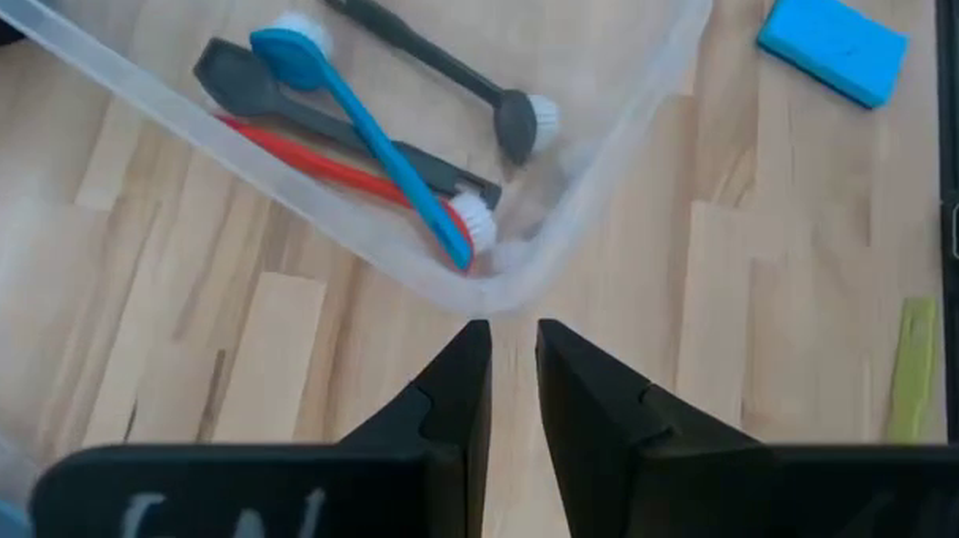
<question>With the camera's rightward direction counted as positive, is the sideways correction the gripper needs to line up with the blue sponge negative or positive?</question>
<answer>positive</answer>
<question>Do you agree or disagree: the gripper isn't to the left of the blue sponge in the wrist camera image.</question>
<answer>disagree</answer>
